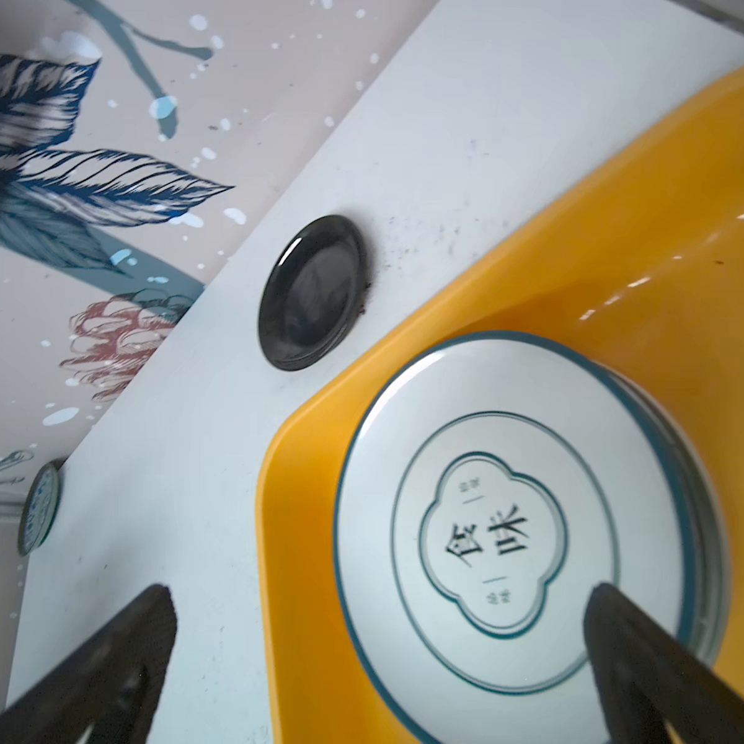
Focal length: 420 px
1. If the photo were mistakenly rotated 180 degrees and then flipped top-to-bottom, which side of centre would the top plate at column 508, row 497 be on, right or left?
left
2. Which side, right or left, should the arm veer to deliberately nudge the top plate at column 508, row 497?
right
